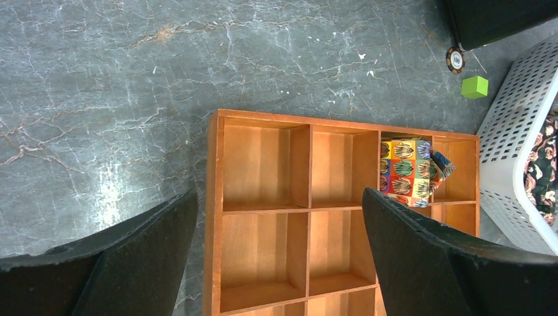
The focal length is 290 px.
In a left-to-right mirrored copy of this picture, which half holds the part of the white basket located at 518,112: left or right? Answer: left
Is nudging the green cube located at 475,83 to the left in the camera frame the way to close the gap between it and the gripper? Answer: yes
